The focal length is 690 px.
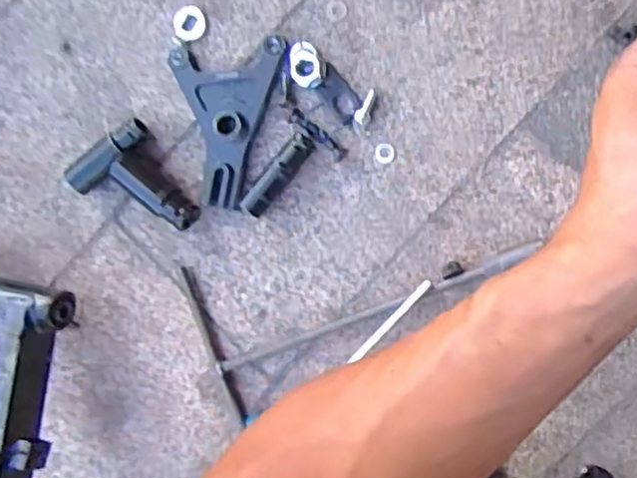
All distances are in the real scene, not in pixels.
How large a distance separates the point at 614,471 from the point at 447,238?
0.22m

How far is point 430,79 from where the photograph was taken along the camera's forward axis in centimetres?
54.3

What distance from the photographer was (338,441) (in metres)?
0.29

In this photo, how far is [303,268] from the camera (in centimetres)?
57.5

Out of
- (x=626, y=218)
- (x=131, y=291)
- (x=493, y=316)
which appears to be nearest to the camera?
(x=626, y=218)

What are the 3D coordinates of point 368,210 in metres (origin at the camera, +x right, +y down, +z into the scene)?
(0.043, -0.024, 0.560)

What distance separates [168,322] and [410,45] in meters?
0.31

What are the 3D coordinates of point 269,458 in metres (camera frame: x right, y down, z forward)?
(-0.019, 0.094, 0.308)

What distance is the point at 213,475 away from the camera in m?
0.32

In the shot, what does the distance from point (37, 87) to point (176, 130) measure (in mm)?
138

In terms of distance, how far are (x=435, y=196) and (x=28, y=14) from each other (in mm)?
396

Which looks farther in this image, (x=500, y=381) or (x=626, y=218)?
(x=500, y=381)

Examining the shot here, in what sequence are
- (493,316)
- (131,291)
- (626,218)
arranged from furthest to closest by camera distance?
1. (131,291)
2. (493,316)
3. (626,218)

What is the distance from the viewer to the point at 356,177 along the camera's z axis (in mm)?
561

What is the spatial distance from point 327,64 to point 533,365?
0.36 metres

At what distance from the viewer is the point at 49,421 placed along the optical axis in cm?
62.8

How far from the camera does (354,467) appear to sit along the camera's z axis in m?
0.29

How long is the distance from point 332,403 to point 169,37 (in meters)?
0.40

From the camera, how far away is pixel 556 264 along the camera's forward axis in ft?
0.84

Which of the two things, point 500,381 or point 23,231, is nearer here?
point 500,381

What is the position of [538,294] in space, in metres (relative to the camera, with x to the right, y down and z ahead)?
(0.086, 0.021, 0.261)

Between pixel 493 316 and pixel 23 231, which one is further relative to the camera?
pixel 23 231

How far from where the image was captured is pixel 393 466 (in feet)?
0.94
